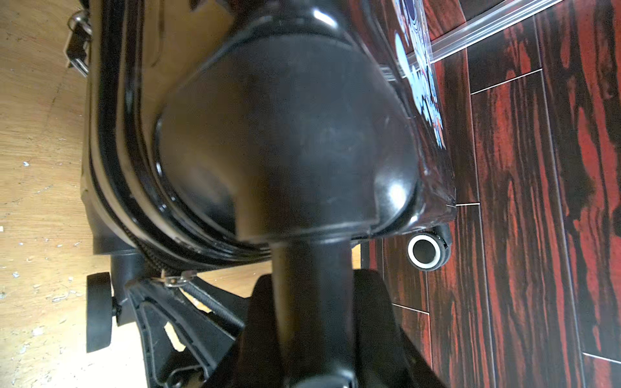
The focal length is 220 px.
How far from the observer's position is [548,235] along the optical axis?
1.226 feet

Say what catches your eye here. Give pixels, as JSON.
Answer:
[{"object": "wheel housing", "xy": [285, 134]}, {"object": "metal fitting", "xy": [78, 50]}]

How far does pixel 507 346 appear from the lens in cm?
39.6

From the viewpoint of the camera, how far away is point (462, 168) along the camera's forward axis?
0.475 metres

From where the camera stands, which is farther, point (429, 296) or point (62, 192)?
point (429, 296)

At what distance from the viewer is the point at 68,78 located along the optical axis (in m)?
0.227

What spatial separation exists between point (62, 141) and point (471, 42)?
2.324 feet

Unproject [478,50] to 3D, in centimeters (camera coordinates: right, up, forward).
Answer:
(36.3, 29.3, 47.4)

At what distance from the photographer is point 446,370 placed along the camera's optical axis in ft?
0.227

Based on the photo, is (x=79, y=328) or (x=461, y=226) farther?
(x=461, y=226)

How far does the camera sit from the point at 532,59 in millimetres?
414

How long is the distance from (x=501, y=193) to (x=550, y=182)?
6.8cm

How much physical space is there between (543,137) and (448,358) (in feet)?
1.696

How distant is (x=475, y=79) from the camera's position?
0.473 meters

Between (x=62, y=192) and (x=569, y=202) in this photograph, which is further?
(x=569, y=202)

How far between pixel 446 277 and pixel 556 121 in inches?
13.29

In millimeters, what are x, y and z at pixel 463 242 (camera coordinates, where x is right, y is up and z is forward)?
(319, -96, 457)

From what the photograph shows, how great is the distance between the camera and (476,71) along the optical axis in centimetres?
47.3
